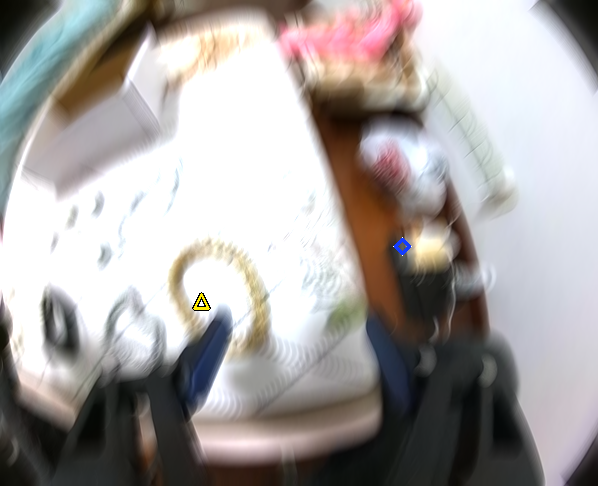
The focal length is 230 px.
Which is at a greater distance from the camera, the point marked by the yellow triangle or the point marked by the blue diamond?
the point marked by the blue diamond
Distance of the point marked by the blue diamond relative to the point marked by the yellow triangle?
22.7 inches
